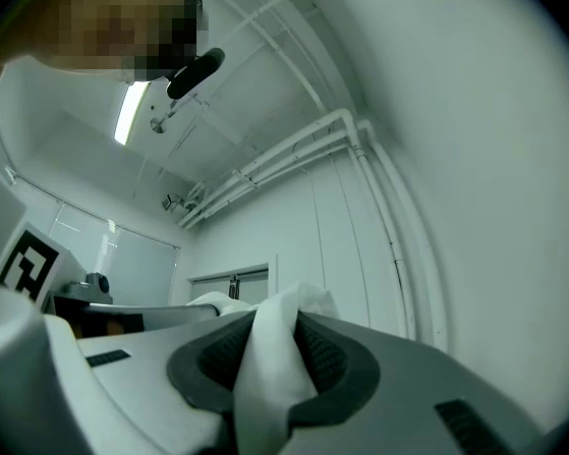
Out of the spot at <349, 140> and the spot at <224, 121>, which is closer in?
spot at <349, 140>
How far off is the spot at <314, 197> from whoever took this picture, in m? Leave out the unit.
1.51
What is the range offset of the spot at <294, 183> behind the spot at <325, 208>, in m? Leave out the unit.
0.37
